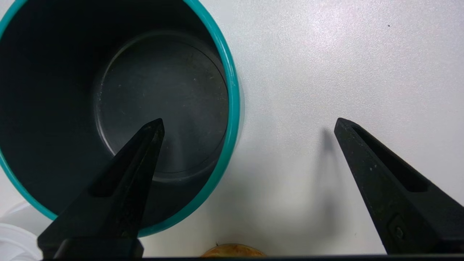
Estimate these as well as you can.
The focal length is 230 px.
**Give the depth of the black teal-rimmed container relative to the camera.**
The black teal-rimmed container lies at roughly 14.4cm from the camera.

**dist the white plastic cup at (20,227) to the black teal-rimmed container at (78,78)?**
The black teal-rimmed container at (78,78) lies at a distance from the white plastic cup at (20,227) of about 10.4cm.

